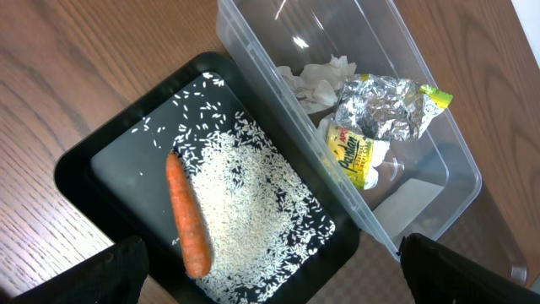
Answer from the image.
left/right distance from the fingertips to the black tray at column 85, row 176
Report lengths in cm. A rough figure will do.
18 to the left
If I wanted my jaws lined up with the carrot, how far would I slide sideways? Report lengths in cm. A rough figure will do.
8 to the left
How far past the fingertips, in the pointing direction, is the black tray? Report lengths in cm. A rough figure will do.
15
How far forward until the jaws are level with the carrot? Report lengths in cm. A rough figure will do.
15
